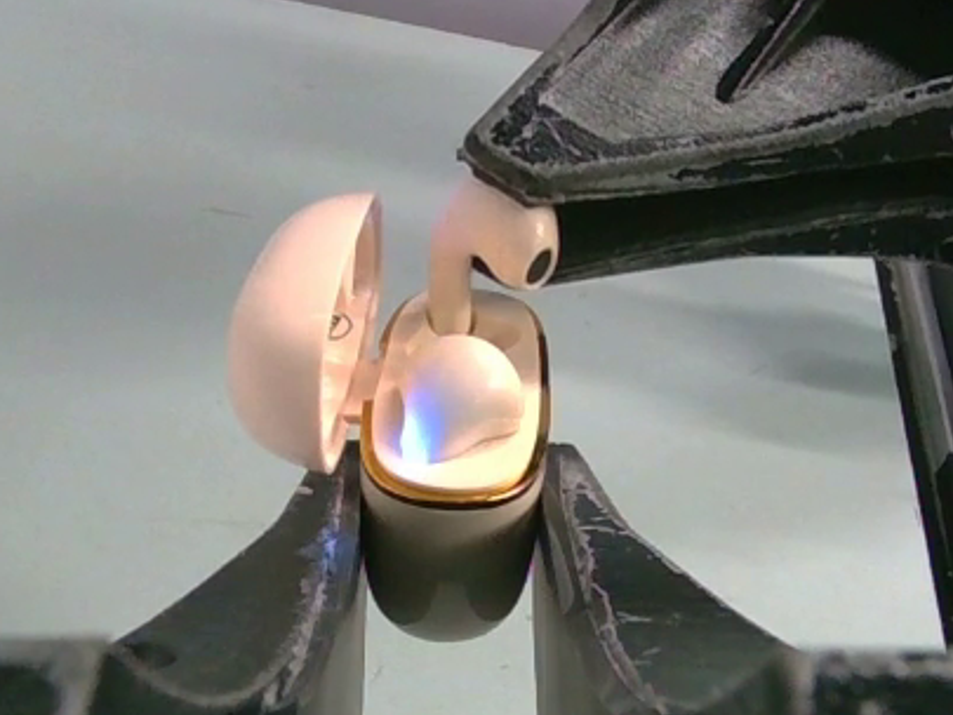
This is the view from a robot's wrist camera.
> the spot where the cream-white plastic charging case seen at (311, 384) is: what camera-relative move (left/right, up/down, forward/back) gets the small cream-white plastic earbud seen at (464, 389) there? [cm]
left 1.7 centimetres, up 0.1 centimetres, back 0.4 centimetres
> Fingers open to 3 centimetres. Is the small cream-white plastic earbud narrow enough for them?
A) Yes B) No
A
